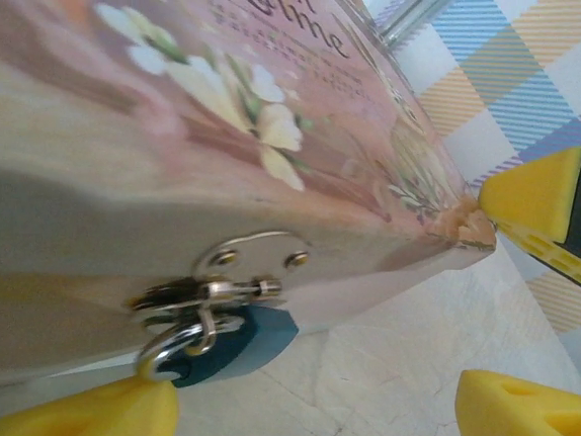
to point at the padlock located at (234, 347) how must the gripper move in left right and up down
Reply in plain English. Go 0.7 inches left and 0.7 inches up.
